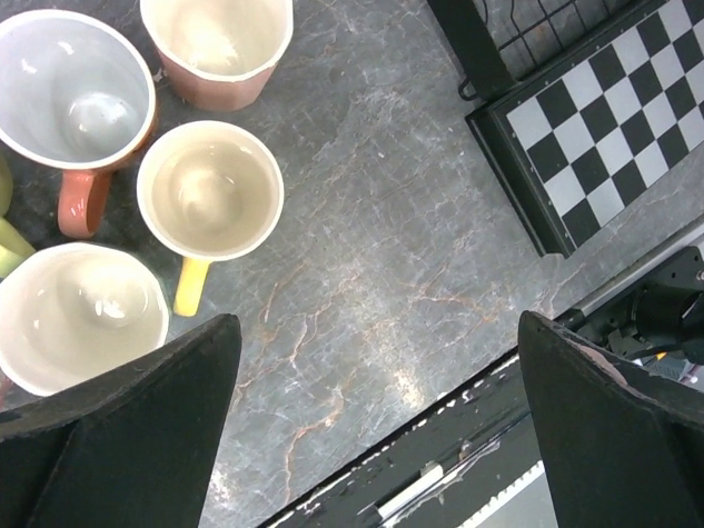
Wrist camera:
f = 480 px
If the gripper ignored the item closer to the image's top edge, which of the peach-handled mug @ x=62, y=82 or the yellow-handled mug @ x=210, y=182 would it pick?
The yellow-handled mug

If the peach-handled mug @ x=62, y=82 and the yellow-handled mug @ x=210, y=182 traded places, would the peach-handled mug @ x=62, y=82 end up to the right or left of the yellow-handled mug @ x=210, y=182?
Right

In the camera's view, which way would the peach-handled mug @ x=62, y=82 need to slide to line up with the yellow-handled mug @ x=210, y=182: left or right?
Right

